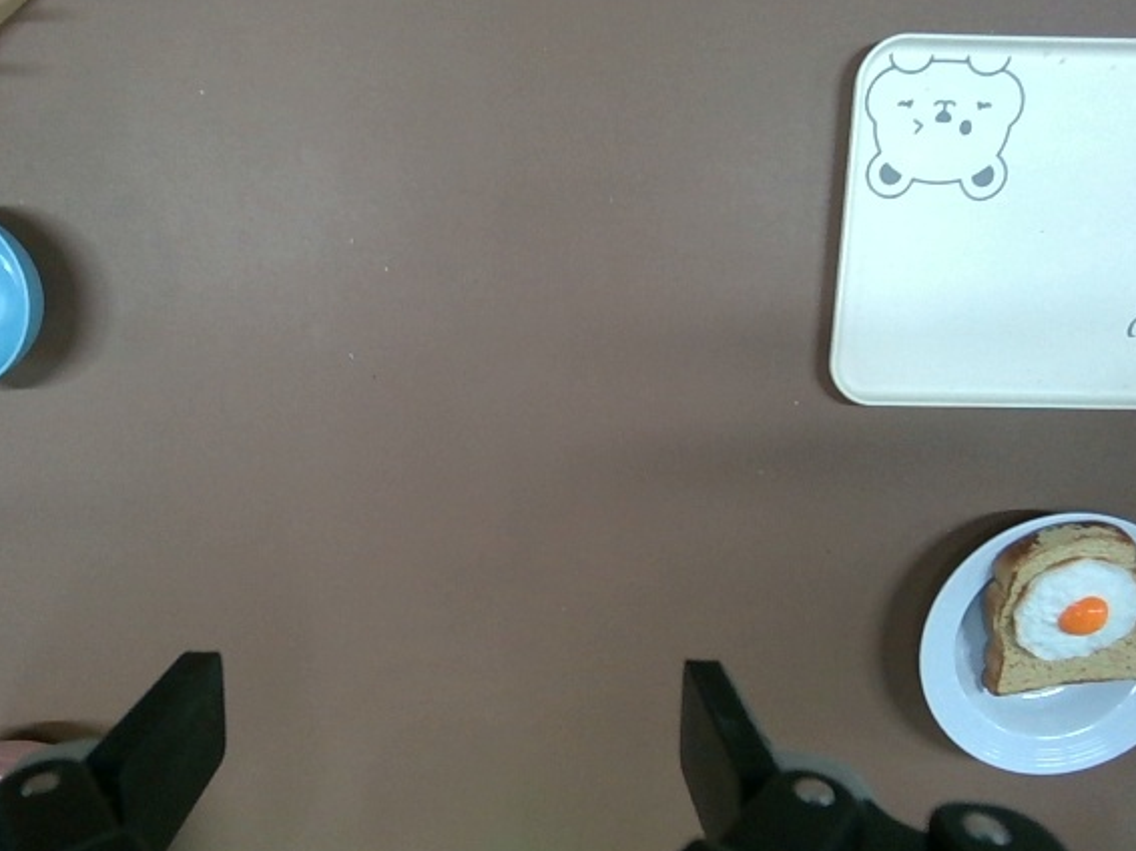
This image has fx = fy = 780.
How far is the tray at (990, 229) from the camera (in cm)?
57.2
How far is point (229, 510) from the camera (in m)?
0.614
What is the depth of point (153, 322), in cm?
58.8
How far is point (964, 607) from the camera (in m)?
0.602
